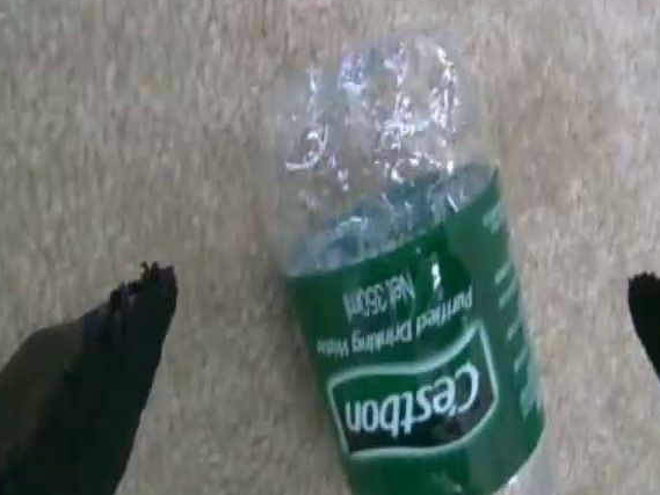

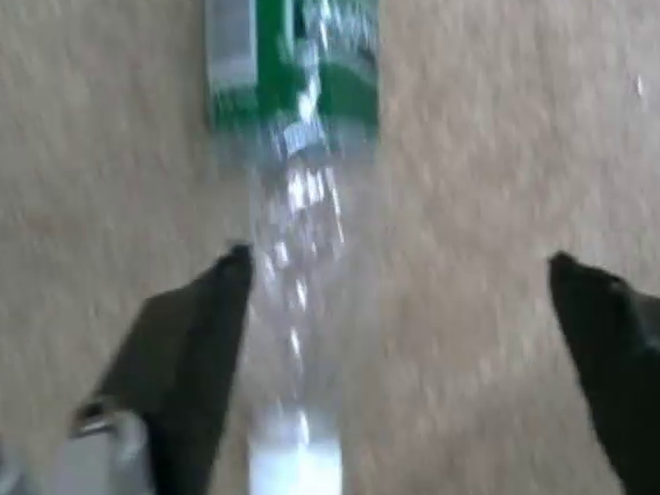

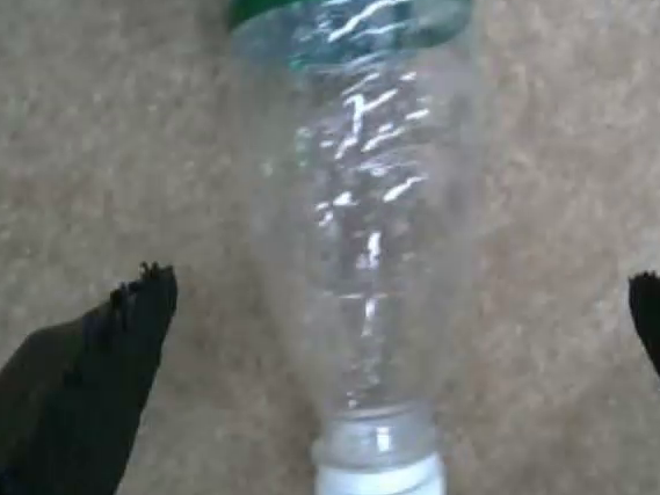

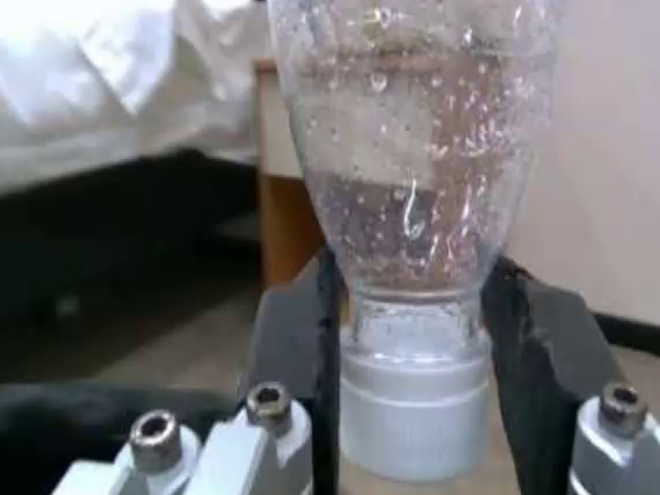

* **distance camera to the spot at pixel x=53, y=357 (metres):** 1.19
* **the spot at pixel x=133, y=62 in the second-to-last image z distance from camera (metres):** 0.14
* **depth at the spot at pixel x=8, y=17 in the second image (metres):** 0.18
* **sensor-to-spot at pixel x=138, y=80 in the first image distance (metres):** 0.16
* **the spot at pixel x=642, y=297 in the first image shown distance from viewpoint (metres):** 0.12
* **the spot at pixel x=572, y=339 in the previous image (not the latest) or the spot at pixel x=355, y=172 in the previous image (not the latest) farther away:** spot at pixel x=572, y=339 in the previous image (not the latest)
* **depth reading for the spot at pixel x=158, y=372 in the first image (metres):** 0.16
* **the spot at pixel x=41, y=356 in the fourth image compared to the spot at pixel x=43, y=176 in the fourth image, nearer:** spot at pixel x=43, y=176 in the fourth image
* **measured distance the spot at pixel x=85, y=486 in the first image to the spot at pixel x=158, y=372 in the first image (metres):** 0.07
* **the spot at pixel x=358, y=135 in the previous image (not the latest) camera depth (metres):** 0.12
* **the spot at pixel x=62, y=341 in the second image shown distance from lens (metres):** 0.18
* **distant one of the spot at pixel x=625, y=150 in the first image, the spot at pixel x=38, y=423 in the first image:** spot at pixel x=625, y=150 in the first image
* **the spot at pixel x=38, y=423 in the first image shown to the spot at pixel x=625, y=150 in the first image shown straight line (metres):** 0.25
